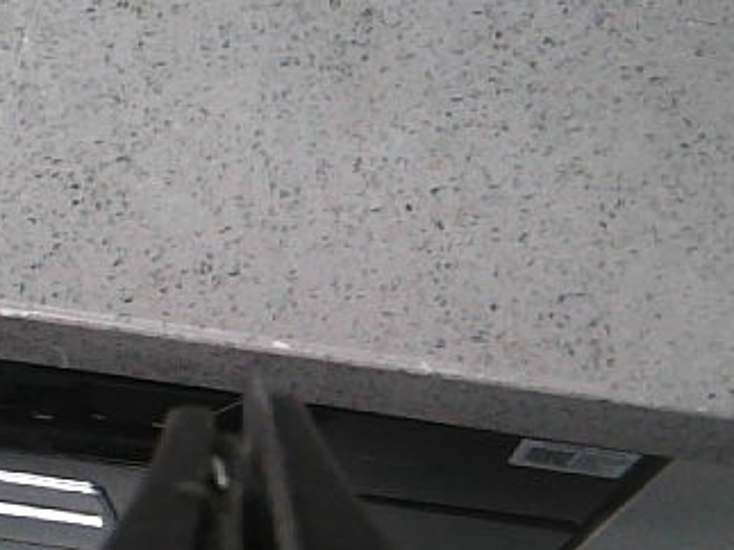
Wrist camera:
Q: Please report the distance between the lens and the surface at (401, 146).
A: 33.7 cm from the camera.
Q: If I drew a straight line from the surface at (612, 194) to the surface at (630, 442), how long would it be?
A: About 7.0 cm apart.
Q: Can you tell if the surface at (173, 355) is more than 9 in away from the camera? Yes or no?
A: Yes
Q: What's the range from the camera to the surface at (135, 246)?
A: I'd say 31.6 cm.
